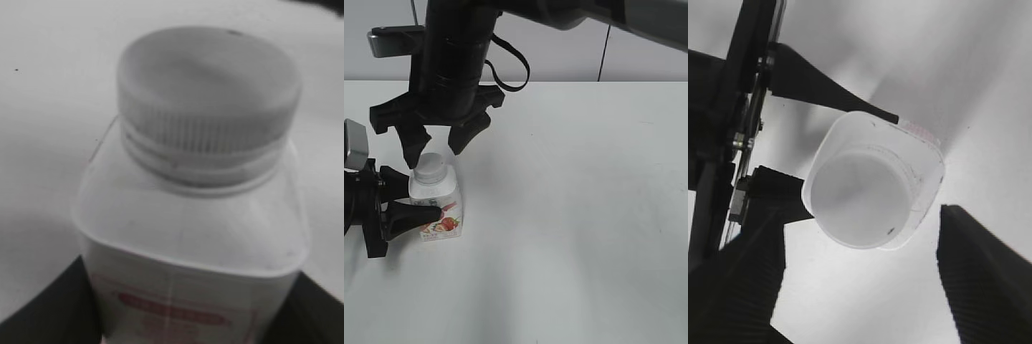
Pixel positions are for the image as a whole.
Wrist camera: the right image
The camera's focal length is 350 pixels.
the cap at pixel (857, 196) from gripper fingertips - 16 mm
